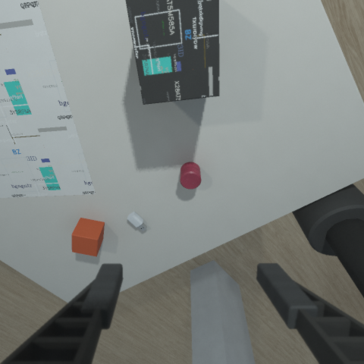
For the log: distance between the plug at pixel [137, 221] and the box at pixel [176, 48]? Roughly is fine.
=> The distance is about 0.23 meters.
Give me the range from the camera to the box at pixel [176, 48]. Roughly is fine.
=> The depth is 0.17 meters.
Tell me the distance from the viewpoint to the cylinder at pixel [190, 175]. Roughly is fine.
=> 0.29 meters or so.
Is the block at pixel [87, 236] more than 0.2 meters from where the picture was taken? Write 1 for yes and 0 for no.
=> 1
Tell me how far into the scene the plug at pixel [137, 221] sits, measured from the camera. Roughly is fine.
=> That's 0.35 meters.
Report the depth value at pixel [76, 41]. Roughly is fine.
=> Roughly 0.24 meters from the viewpoint.
